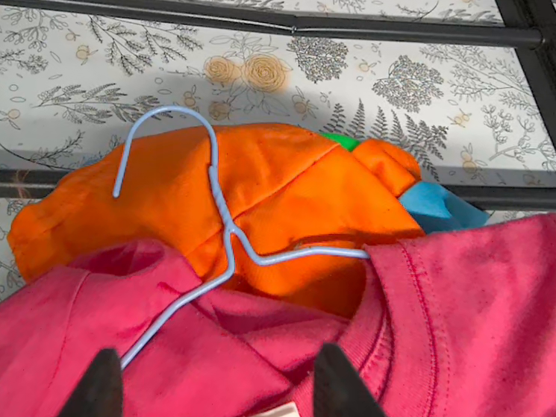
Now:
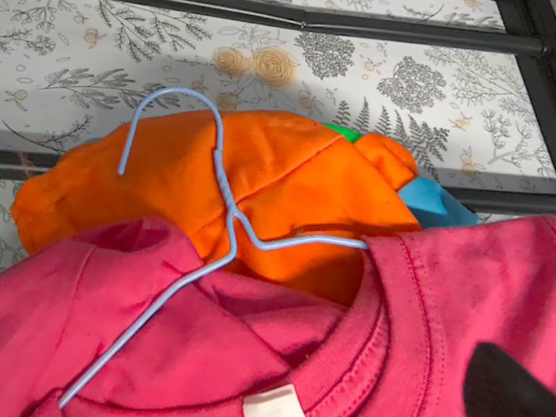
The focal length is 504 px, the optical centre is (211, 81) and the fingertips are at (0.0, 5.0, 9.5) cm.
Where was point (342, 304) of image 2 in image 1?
[343, 317]
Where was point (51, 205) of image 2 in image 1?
[46, 232]
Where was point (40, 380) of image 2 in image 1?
[39, 410]
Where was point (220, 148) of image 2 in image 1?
[215, 165]
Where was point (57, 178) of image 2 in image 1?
[53, 205]
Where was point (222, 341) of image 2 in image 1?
[222, 360]
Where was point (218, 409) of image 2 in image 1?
out of view
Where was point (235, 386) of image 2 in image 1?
[237, 406]
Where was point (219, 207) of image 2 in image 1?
[215, 224]
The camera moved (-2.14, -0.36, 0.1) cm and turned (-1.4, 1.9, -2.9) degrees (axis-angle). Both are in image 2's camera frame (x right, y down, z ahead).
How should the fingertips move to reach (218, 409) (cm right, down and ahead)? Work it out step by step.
In image 1: out of view, so can't triangulate
Estimated depth ≈ 22.4 cm
Right of the camera ≈ 0.3 cm
Down from the camera ≈ 13.7 cm
From the fingertips = (right, down, depth) - fingertips = (0.3, 13.7, 22.4) - (0.0, 5.0, 9.5) = (0.3, 8.7, 12.9) cm
Would closing now pinch that exact spot? no
